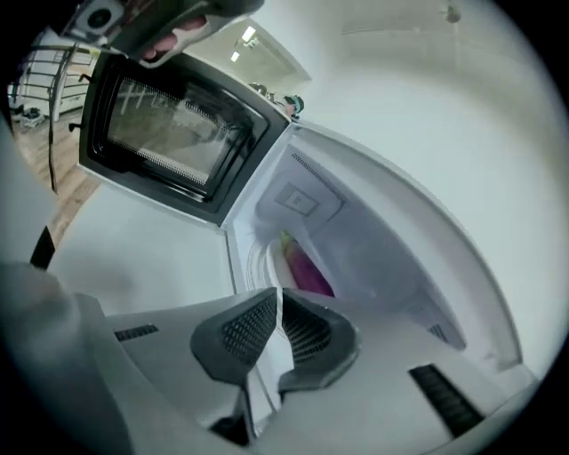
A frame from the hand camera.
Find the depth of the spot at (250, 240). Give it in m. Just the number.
0.260
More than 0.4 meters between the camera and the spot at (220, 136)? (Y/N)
N
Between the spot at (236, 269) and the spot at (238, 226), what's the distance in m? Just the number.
0.091
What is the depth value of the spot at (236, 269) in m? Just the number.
0.208
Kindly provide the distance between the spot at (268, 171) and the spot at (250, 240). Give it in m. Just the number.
0.134
